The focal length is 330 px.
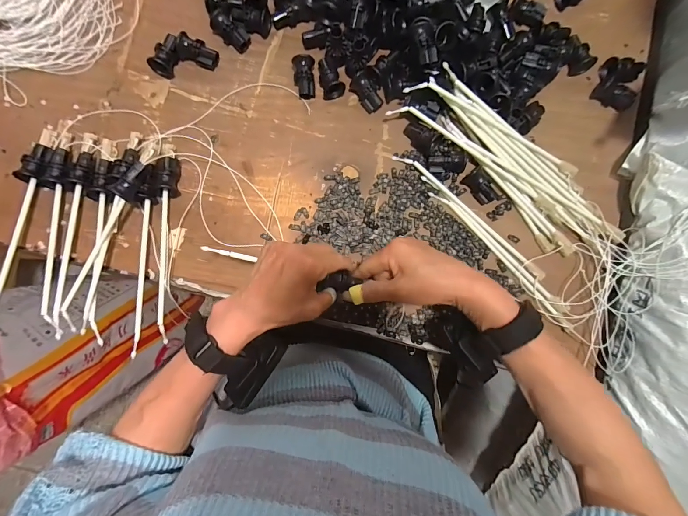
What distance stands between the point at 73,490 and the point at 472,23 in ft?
2.11

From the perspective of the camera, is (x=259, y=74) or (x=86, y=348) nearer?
(x=259, y=74)

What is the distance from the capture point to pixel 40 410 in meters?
0.57

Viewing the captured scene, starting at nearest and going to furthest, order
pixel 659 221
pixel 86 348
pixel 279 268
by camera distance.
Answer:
pixel 279 268
pixel 659 221
pixel 86 348

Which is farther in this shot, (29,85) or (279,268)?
(29,85)

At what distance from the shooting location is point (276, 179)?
1.409ft

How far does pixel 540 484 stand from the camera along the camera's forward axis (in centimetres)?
53.5

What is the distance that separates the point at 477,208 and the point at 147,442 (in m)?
0.44

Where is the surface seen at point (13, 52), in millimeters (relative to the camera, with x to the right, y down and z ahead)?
(-415, -258, 414)

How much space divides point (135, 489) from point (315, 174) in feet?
1.17

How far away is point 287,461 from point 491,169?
0.40 meters

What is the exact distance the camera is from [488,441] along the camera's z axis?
70.8 centimetres

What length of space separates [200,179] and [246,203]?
2.59 inches

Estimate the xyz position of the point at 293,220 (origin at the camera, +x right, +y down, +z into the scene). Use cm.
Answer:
(-6.4, -4.8, 42.3)

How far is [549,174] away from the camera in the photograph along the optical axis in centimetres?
42.4

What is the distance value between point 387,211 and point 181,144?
27.9 centimetres

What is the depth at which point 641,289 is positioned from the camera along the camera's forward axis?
1.335ft

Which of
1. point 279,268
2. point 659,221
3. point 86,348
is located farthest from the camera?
point 86,348

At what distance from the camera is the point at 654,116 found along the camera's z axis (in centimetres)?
42.6

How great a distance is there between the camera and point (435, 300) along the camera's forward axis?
0.997 ft

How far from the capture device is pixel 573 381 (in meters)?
0.28

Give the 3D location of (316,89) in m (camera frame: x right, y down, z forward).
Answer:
(-0.037, -0.224, 0.440)

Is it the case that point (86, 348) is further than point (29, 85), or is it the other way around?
point (86, 348)
